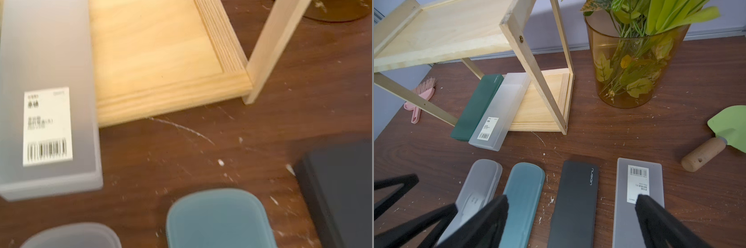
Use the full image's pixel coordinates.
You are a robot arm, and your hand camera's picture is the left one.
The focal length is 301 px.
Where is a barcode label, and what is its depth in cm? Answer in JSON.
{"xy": [48, 127], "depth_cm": 20.8}
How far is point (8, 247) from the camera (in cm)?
22.1
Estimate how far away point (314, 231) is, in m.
0.230
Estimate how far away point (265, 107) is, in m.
0.272
